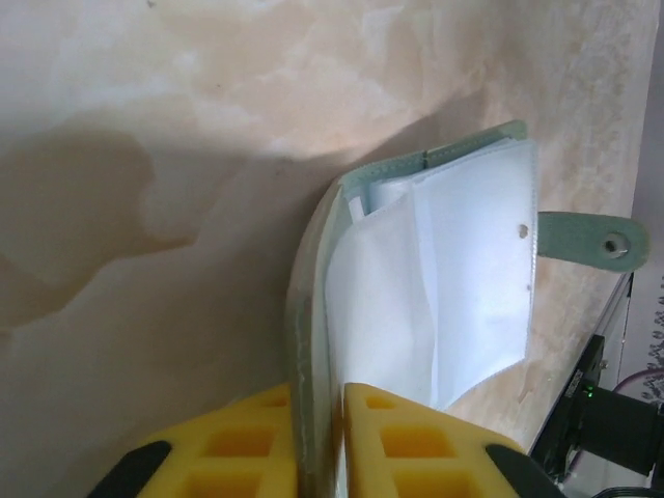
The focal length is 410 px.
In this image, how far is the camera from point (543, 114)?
222 millimetres

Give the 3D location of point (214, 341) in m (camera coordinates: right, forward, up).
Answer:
(-0.025, 0.093, -0.020)

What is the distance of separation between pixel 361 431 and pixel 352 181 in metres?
0.069

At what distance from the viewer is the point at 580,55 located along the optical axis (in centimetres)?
25.5

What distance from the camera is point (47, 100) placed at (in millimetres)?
63

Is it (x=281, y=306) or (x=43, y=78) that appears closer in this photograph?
(x=43, y=78)

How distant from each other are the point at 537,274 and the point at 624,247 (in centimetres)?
9.9

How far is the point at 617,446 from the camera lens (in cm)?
35.5

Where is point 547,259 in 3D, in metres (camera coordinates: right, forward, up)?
(0.148, 0.271, -0.005)

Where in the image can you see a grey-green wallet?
[311, 301]

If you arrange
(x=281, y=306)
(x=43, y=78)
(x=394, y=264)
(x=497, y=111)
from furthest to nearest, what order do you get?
(x=497, y=111) > (x=394, y=264) > (x=281, y=306) > (x=43, y=78)

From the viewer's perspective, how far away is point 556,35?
0.219 meters

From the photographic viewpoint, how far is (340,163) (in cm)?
11.4

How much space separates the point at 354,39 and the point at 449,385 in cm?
12.6

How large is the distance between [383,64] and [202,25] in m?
0.059

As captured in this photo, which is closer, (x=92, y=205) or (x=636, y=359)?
(x=92, y=205)

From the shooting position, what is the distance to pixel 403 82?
5.03 inches

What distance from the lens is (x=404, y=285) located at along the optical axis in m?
0.135
